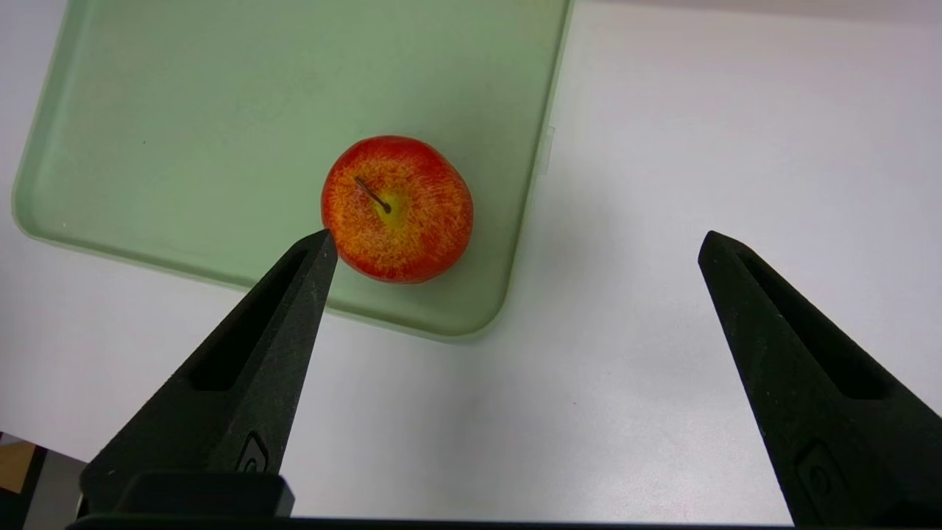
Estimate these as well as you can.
With the gripper at the image centre, which of its sides is less likely to bump the green tray at (214, 96), left or right?
Options: left | right
Answer:
right
If this photo were mirrored side-to-side, on which side of centre would the green tray at (214, 96) be: left or right?
Options: right | left
Answer:
right
